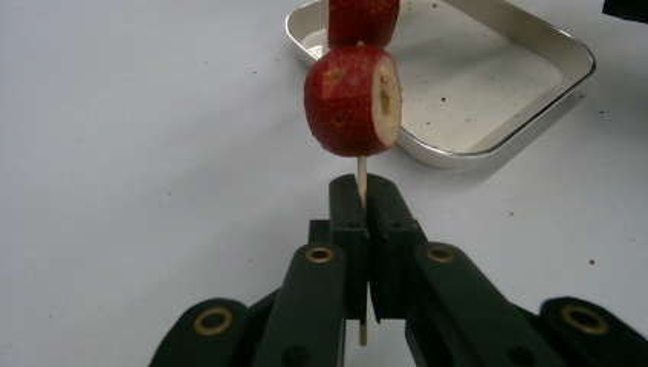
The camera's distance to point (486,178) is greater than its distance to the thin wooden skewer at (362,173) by seventy-six millimetres.
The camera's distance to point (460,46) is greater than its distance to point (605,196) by sixty-one millimetres.
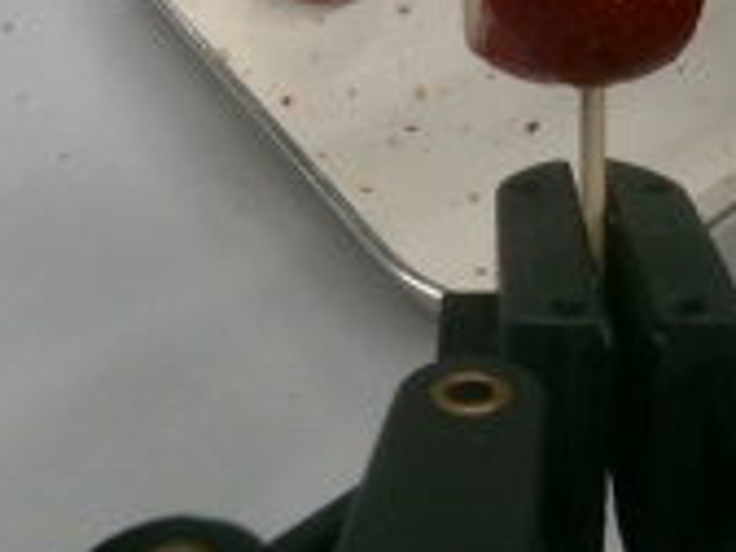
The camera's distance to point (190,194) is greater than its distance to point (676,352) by one hundred fifteen millimetres.
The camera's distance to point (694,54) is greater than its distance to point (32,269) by thirty-five millimetres.
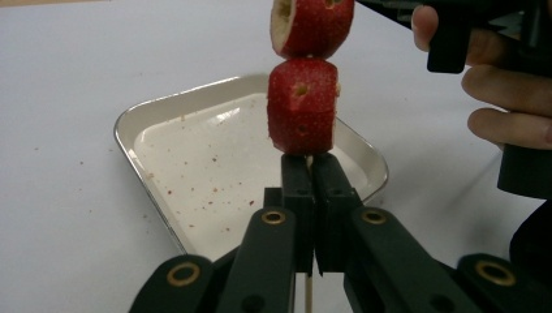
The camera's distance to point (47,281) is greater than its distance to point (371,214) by sixty-three millimetres.
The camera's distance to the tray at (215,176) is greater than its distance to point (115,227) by thirty-two millimetres.
